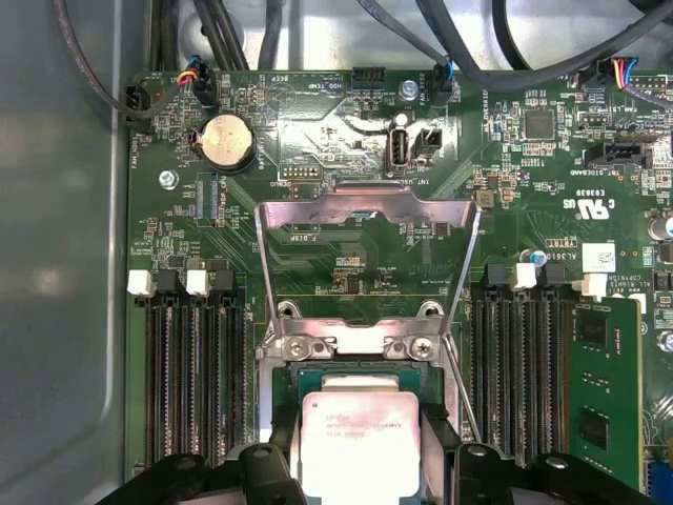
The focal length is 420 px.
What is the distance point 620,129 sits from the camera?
6.46 inches

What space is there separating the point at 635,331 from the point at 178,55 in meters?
0.203

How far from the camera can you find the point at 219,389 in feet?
0.519

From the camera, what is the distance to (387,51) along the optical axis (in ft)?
0.587

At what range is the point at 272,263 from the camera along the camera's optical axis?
0.162m

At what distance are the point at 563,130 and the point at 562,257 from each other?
0.165 feet

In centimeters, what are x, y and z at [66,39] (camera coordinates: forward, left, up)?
(12.6, 8.1, 6.6)

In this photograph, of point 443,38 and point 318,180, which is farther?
point 318,180

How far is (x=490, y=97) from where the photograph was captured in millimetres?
165

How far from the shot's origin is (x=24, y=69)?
11.3 centimetres

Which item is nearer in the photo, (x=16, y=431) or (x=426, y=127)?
(x=16, y=431)

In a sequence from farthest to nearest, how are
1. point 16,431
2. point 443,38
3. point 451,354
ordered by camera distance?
1. point 451,354
2. point 443,38
3. point 16,431

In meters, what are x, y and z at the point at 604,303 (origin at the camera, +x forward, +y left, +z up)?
(0.138, -0.090, -0.015)

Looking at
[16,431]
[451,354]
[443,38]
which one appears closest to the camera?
[16,431]

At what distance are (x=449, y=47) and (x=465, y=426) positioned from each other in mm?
134

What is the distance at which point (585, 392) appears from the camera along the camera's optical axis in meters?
0.145

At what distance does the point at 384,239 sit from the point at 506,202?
50 millimetres

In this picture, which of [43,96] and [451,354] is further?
[451,354]

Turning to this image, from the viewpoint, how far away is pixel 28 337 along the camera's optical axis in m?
0.114

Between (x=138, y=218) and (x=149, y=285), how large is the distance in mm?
32

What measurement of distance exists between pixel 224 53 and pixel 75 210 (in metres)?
0.091

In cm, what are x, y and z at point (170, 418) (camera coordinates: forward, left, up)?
(15.8, 6.2, -6.1)

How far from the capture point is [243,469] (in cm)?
10.0
